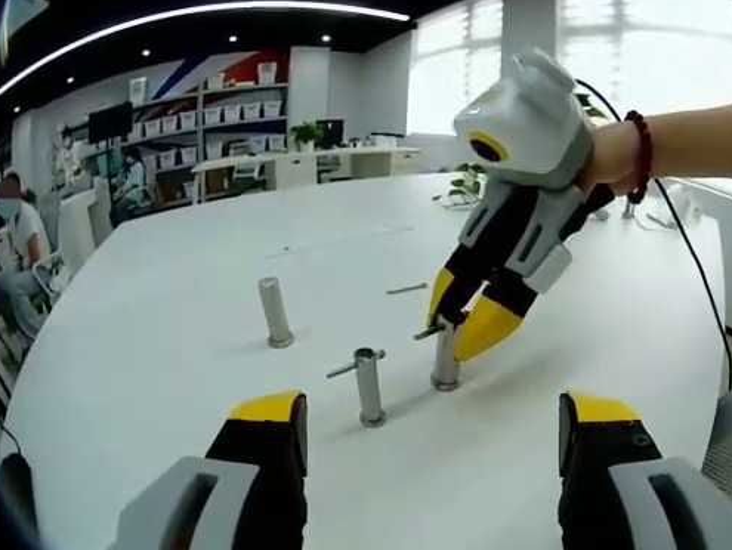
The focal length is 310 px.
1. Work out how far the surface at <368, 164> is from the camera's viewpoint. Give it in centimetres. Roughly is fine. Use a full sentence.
The surface at <368, 164> sits 363 centimetres from the camera.
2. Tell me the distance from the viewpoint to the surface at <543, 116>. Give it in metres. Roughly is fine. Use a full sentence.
In camera coordinates, the surface at <543, 116> has a depth of 0.13 metres.
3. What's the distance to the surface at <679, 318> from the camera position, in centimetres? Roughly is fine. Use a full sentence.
Measured from the camera, the surface at <679, 318> is 25 centimetres away.
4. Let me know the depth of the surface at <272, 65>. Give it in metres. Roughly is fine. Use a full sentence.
Measured from the camera, the surface at <272, 65> is 4.17 metres away.
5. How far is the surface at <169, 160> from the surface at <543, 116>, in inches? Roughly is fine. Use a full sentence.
The distance of the surface at <169, 160> from the surface at <543, 116> is about 214 inches.
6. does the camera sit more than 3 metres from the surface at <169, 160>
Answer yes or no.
yes
